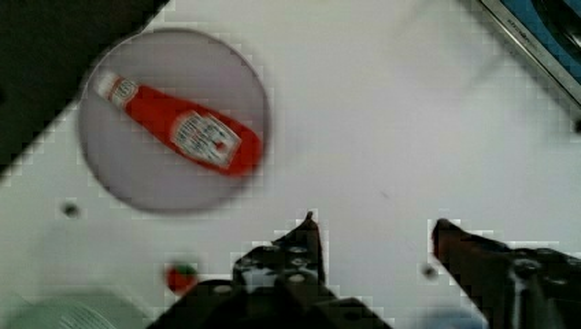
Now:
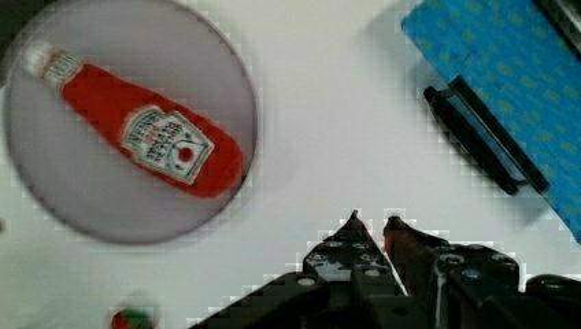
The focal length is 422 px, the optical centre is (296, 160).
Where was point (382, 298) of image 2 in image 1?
on the gripper
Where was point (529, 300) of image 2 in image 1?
on the gripper
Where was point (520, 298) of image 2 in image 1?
on the gripper
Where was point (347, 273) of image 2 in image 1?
on the gripper
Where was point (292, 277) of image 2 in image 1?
on the gripper
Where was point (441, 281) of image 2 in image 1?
on the gripper
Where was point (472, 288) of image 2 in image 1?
on the gripper
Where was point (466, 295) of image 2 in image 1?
on the gripper
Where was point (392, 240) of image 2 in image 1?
on the gripper
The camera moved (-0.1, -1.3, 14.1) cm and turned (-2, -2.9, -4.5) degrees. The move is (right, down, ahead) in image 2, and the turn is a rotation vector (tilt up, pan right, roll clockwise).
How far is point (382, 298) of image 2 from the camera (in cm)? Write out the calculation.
Match in image 1: it moves with the camera, so can't triangulate
Depth by eye ≈ 9.1 cm
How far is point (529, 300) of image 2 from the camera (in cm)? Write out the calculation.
Match in image 1: it moves with the camera, so can't triangulate
Depth by eye ≈ 9.1 cm
